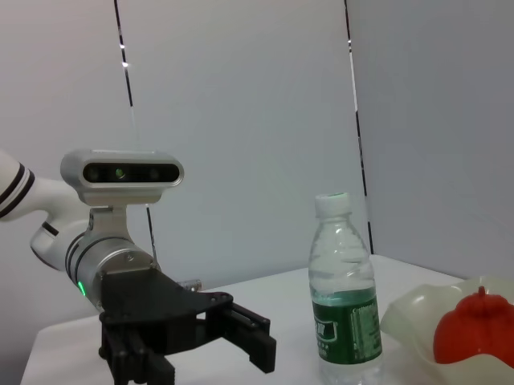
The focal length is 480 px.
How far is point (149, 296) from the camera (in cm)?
32.9
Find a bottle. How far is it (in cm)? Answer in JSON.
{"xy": [341, 277], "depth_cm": 42.9}
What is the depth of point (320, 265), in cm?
43.7
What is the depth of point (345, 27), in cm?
90.0
